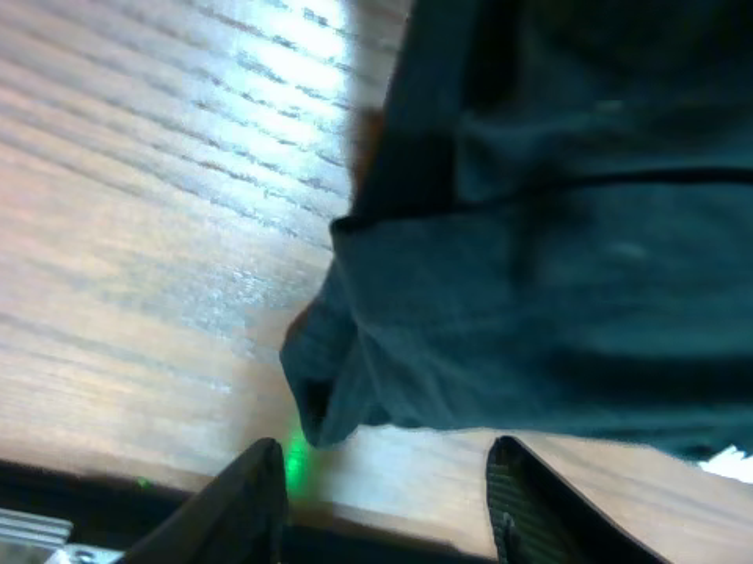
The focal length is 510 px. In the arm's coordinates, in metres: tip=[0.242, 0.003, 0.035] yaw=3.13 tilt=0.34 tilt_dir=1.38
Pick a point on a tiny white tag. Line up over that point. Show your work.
Tiny white tag: at (739, 467)
Spot straight below the gripper: (391, 339)
Gap right in the image ≈ 0.100 m
Gap up in the image ≈ -0.046 m
Image right, in the arm's axes = (cos(yaw), sin(yaw)) = (cos(3.13), sin(3.13)) = (-1.000, 0.012)
Image up, in the arm's axes = (-sin(yaw), cos(yaw)) = (-0.012, -1.000)
Move = gap right × image right + gap up × image up = 0.100 × (-1.000, 0.012) + (-0.046) × (-0.012, -1.000) = (-0.099, 0.047) m
Target = tip + move = (0.242, 0.003) + (-0.099, 0.047) = (0.143, 0.050) m
Length of the move = √((-0.099)² + 0.047²) = 0.110 m
Lined up already (within 0.02 m)? 0.110 ≥ 0.02, so no
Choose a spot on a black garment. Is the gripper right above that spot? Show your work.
Black garment: at (607, 273)
Spot straight below the gripper: (391, 339)
Gap right in the image ≈ 0.045 m
Gap up in the image ≈ 0.017 m
Image right, in the arm's axes = (cos(yaw), sin(yaw)) = (cos(3.13), sin(3.13)) = (-1.000, 0.012)
Image up, in the arm's axes = (-sin(yaw), cos(yaw)) = (-0.012, -1.000)
Move = gap right × image right + gap up × image up = 0.045 × (-1.000, 0.012) + 0.017 × (-0.012, -1.000) = (-0.045, -0.016) m
Target = tip + move = (0.242, 0.003) + (-0.045, -0.016) = (0.197, -0.013) m
Length of the move = √((-0.045)² + (-0.016)²) = 0.048 m
Lined up (within 0.02 m)? 0.048 ≥ 0.02, so no
